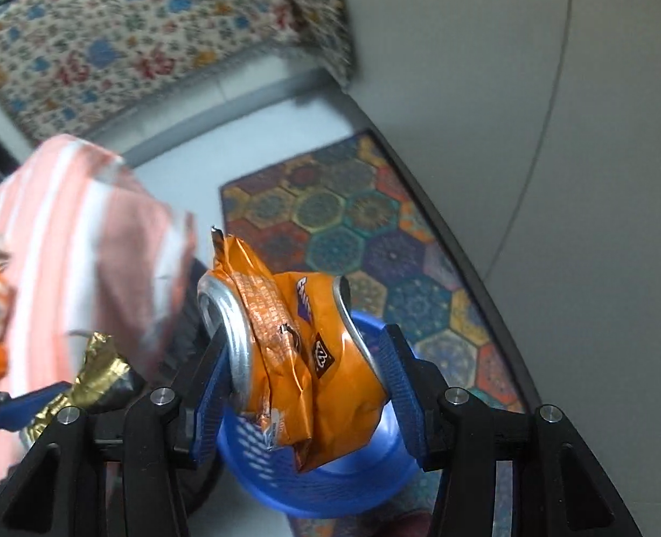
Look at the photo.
How much more depth does point <100, 144> have than the crushed orange drink can at <310, 348> (millimeters)? No need to be exact. Spell it out.
eight hundred three millimetres
Check whether the distance from the camera to point <566, 314> is below 550 millimetres. True or false?
true
depth of point <468, 200>
Report lengths in millimeters. No need to be exact. Spell it out.
five hundred six millimetres
What is the depth value of point <90, 185> (millimeters)? No need to be exact. Spell it out.
two hundred eighty-four millimetres
Give me the depth of point <501, 63>. Report lengths in millimeters. No need to be exact. Spell it out.
two hundred seventy-six millimetres
Along the viewing direction, how far away is point <162, 287> (millimeters)? No need to be exact. Spell it out.
three hundred twenty-eight millimetres
Give me the range from the camera to point <310, 60>. Report lengths in millimeters. No need to be exact. Spell it out.
nine hundred sixty-nine millimetres
Q: distance between point <566, 314> and the crushed orange drink can at <310, 348> (millimeters)? No need to be exact. Spell it out.
three hundred ninety millimetres
